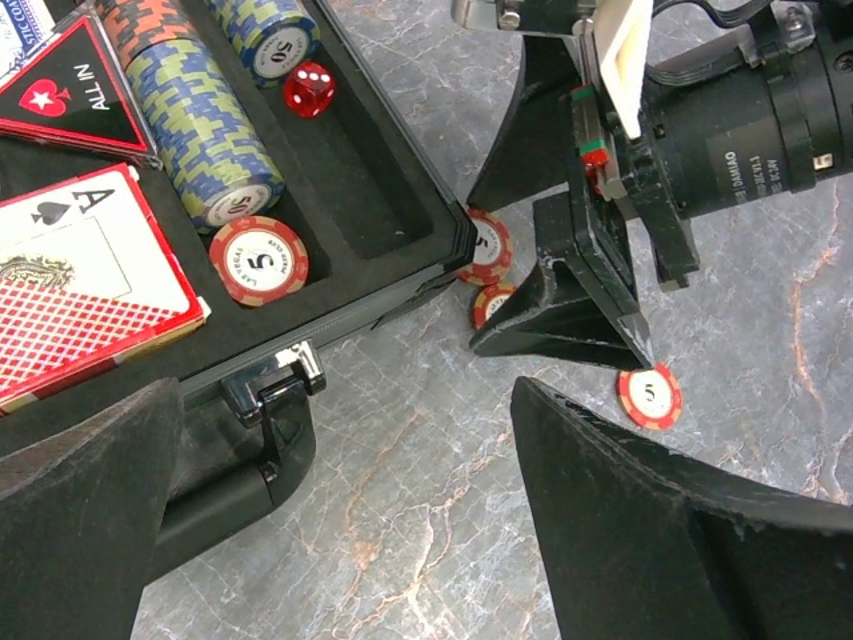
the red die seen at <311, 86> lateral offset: Left 1.6 centimetres
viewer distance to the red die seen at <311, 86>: 25.9 centimetres
